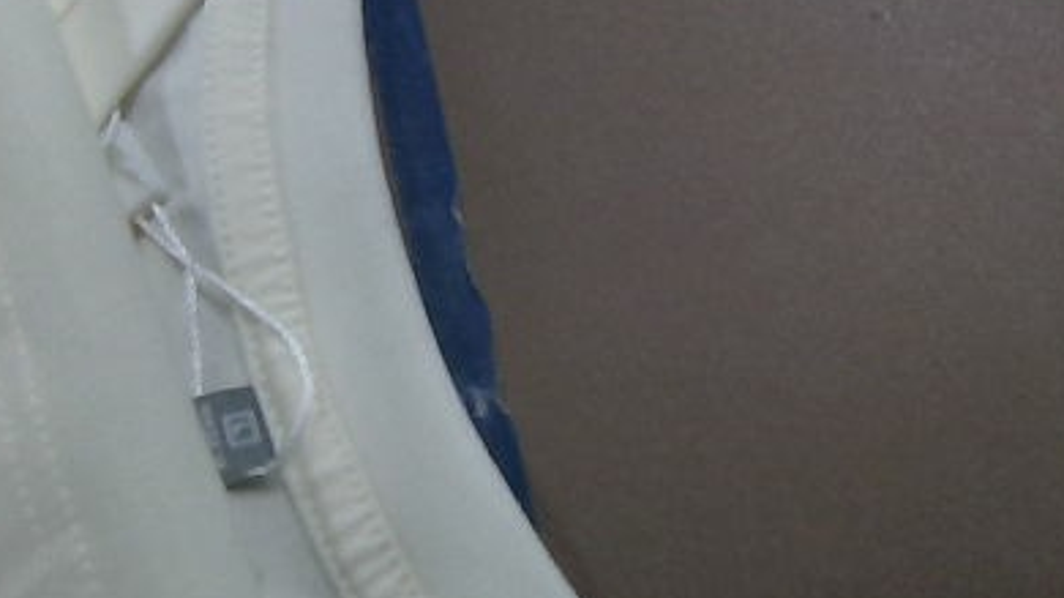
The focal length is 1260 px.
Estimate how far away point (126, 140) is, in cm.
21.4
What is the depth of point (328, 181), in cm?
20.7
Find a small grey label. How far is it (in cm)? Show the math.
Position in the image: (235, 430)
Endpoints: (222, 391), (252, 479)
Span in the image = √((252 - 222)² + (479 - 391)²) = 93 px
Actual span ≈ 1.5 cm
Distance from the camera = focal length · actual span / span in the image = 1260 · 1.5 / 93 = 20.3 cm
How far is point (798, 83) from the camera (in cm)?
20.7
